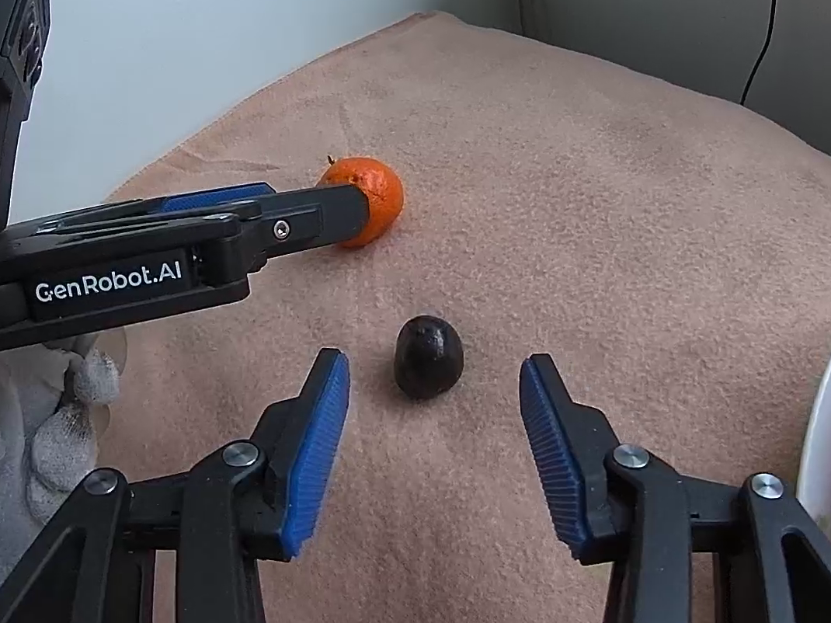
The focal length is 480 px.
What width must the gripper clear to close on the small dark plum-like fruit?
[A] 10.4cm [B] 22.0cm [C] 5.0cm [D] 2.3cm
D

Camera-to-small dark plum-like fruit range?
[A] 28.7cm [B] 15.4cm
B

